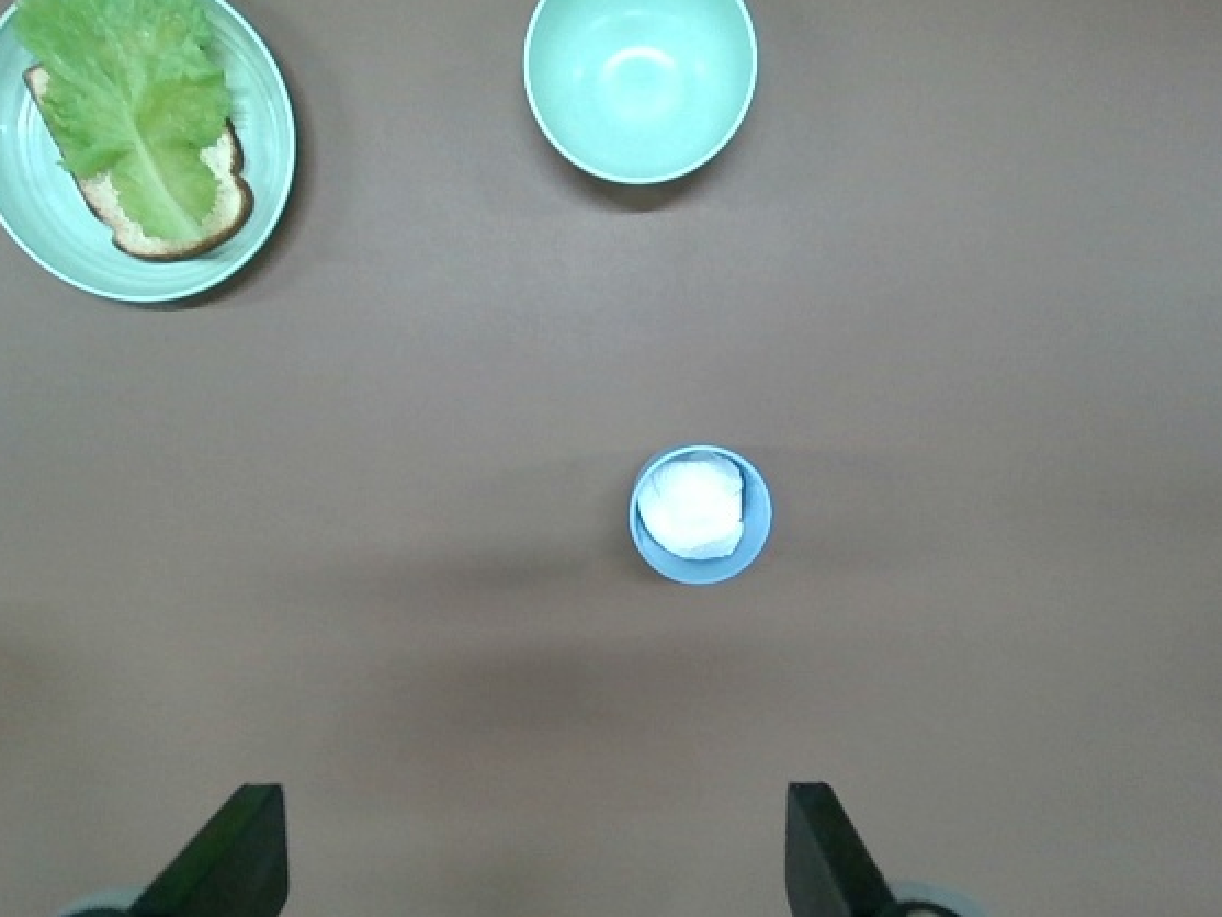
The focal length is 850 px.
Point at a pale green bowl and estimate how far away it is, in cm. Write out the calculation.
Pixel: (641, 60)
Opposite edges: (525, 65), (755, 65)
Apparent size = 755 - 525 = 230 px
Real size ≈ 13.5 cm
Depth = focal length * real size / apparent size = 850 * 13.5 / 230 = 49.9 cm
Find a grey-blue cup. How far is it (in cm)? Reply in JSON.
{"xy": [700, 512], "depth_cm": 54.6}
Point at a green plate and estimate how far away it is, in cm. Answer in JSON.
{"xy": [16, 189], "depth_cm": 53.0}
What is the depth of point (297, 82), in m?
0.54
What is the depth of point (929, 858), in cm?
61.5
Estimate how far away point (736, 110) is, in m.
0.50
